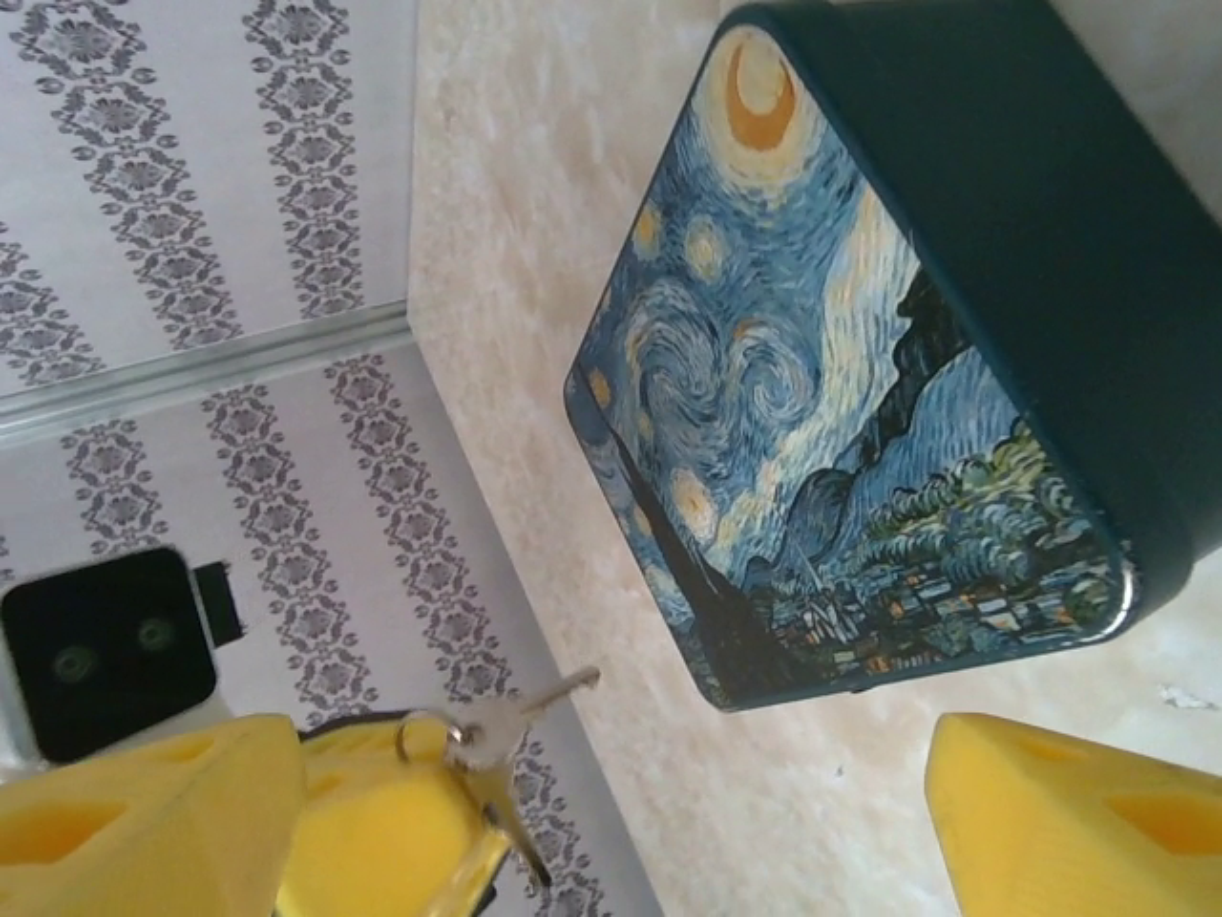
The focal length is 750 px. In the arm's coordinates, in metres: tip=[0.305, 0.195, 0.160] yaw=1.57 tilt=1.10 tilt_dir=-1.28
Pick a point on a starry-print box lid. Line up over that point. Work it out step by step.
Starry-print box lid: pixel (892, 390)
Going straight down, the gripper lands at: (1027, 540)
Offset right in the image ≈ -0.033 m
Offset up in the image ≈ 0.010 m
Image right, in the arm's axes = (cos(yaw), sin(yaw)) = (cos(1.57), sin(1.57)) = (0.001, 1.000)
Image up, in the arm's axes = (-sin(yaw), cos(yaw)) = (-1.000, 0.001)
Move = offset right * image right + offset up * image up = -0.033 * (0.001, 1.000) + 0.010 * (-1.000, 0.001) = (-0.010, -0.033) m
New position = tip + move = (0.305, 0.195) + (-0.010, -0.033) = (0.295, 0.162) m
Distance to move = sqrt((-0.010)^2 + (-0.033)^2) = 0.034 m
Lined up to begin with (within 0.02 m)? 0.034 >= 0.02, so no
